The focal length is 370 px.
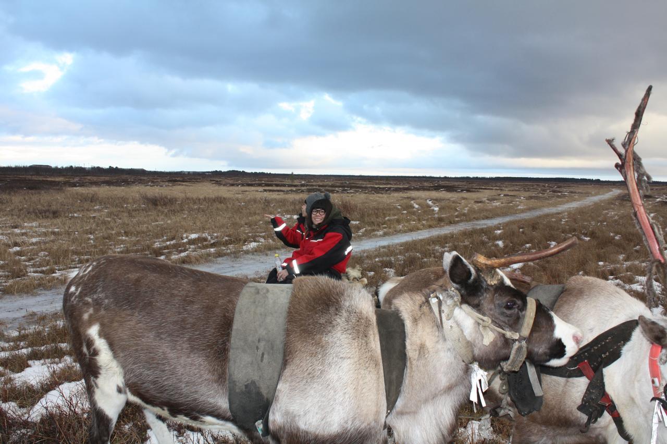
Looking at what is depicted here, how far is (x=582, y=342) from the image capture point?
324 cm

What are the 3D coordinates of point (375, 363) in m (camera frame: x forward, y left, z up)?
(2.59, -0.30, -1.00)

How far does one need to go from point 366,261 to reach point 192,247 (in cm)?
679

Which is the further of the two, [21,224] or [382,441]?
[21,224]

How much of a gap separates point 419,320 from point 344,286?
637 mm

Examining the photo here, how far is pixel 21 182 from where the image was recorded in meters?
46.1

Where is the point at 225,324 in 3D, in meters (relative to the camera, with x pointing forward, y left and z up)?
(2.73, 0.81, -0.77)

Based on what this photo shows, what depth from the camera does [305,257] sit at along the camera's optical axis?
5281 millimetres

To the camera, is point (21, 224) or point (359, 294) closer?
point (359, 294)

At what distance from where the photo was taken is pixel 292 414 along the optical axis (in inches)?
98.4

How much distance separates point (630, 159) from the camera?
2500 millimetres

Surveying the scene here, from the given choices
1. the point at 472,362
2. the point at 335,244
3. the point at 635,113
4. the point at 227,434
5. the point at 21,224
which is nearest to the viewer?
the point at 635,113

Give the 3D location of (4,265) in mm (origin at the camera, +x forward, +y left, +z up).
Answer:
(10617, 9560, -1264)

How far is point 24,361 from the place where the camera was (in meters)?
5.12

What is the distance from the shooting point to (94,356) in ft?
9.30

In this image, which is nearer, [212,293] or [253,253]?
[212,293]

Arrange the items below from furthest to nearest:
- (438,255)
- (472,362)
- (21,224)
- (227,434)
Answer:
(21,224) → (438,255) → (227,434) → (472,362)

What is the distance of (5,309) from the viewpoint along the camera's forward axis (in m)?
7.59

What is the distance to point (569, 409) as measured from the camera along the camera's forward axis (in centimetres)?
327

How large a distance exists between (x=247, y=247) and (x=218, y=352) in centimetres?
1175

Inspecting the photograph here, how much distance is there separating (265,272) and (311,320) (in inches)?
330

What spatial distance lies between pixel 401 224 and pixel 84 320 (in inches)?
758

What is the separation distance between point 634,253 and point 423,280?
41.9 ft
